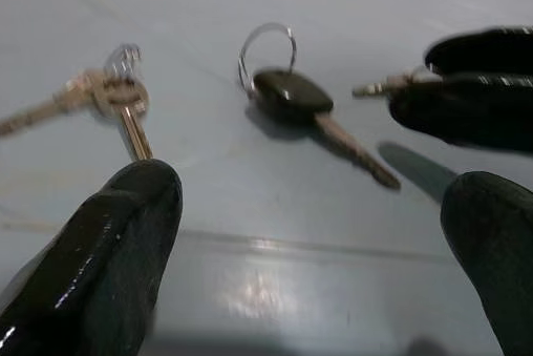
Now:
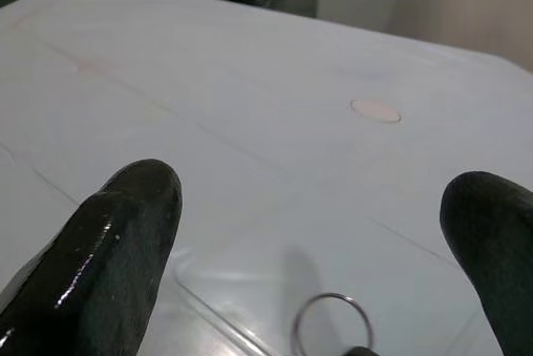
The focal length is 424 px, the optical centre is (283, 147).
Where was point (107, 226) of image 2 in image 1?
on the gripper
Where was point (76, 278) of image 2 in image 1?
on the gripper
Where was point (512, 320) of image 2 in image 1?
on the gripper
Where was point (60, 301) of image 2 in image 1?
on the gripper
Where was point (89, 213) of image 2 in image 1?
on the gripper
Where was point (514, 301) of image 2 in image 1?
on the gripper
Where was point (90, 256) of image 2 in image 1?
on the gripper
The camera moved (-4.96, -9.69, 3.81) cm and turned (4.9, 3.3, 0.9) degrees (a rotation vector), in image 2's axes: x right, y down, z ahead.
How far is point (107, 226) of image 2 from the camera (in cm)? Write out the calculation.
In image 1: it moves with the camera, so can't triangulate
Depth by eye ≈ 6.7 cm
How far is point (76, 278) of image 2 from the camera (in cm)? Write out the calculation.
In image 1: it moves with the camera, so can't triangulate
Depth by eye ≈ 5.9 cm
